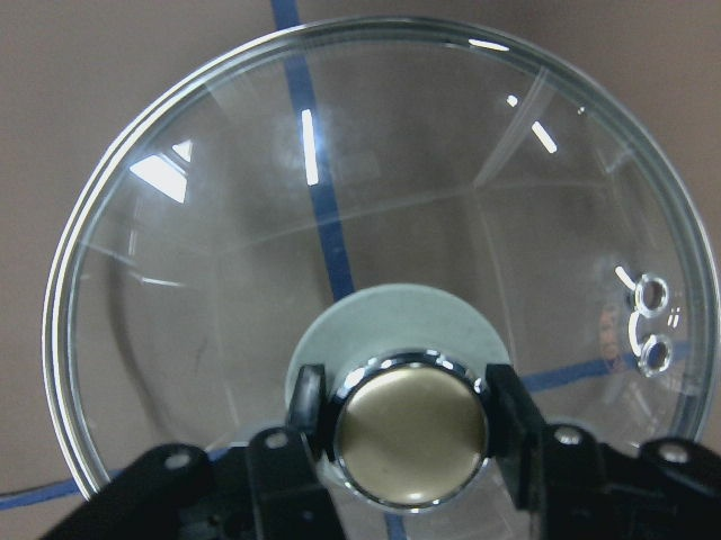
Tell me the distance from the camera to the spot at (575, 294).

About 24.0 cm

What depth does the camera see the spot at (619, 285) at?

About 23.5 cm

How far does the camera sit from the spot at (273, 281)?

About 22.6 cm

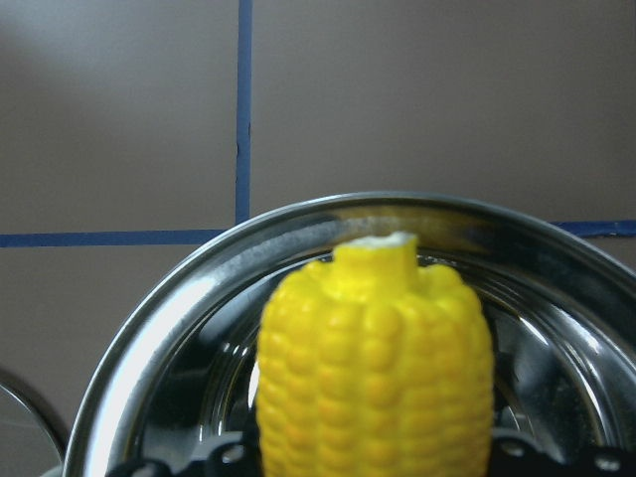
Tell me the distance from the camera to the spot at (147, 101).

About 33.0 cm

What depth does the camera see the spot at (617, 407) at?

About 17.5 cm

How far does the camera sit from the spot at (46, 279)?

About 34.1 cm

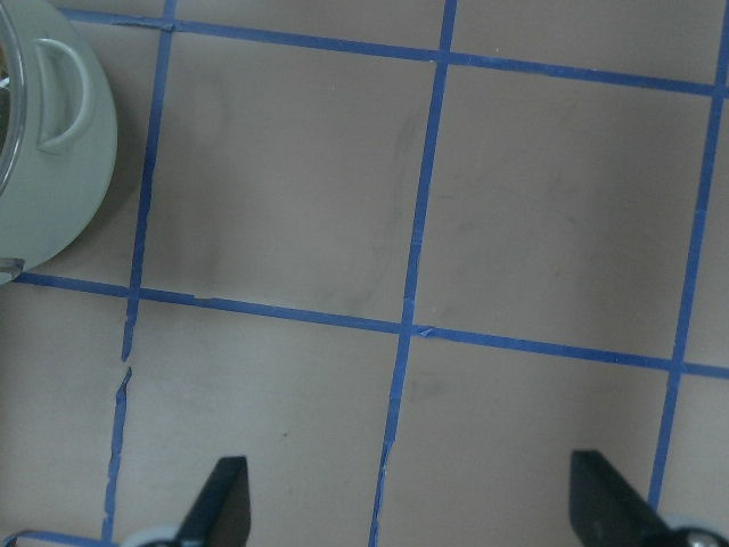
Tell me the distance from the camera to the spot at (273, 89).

About 46.1 cm

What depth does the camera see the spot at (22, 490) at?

About 48.8 cm

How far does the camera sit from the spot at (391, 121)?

About 45.7 cm

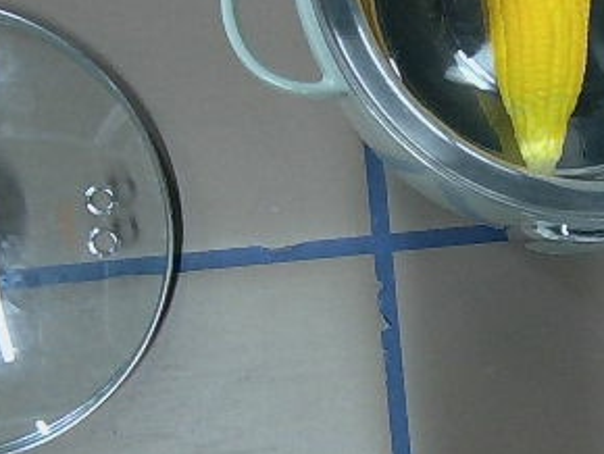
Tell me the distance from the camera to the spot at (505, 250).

About 51.8 cm

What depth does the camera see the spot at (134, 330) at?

About 53.8 cm

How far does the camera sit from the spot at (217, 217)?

About 53.3 cm

